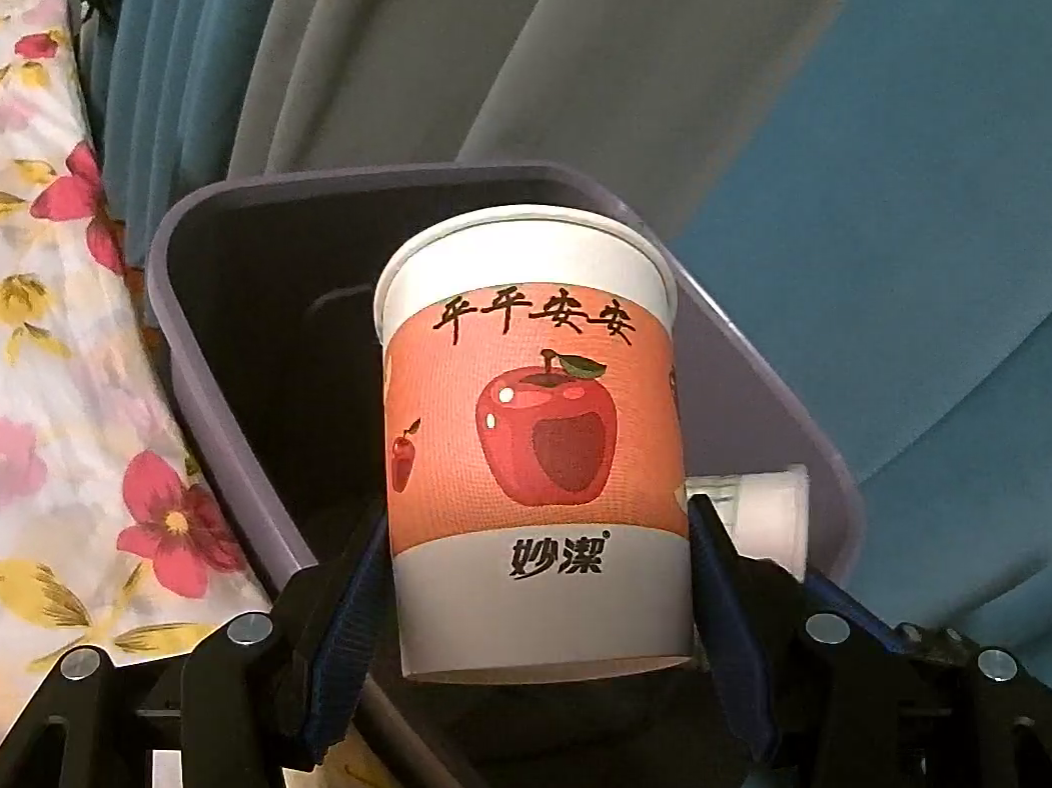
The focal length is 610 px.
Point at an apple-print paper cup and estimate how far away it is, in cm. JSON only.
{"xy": [534, 427], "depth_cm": 9.3}
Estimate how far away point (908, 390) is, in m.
0.230
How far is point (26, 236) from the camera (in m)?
0.160
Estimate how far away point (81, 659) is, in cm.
5.9
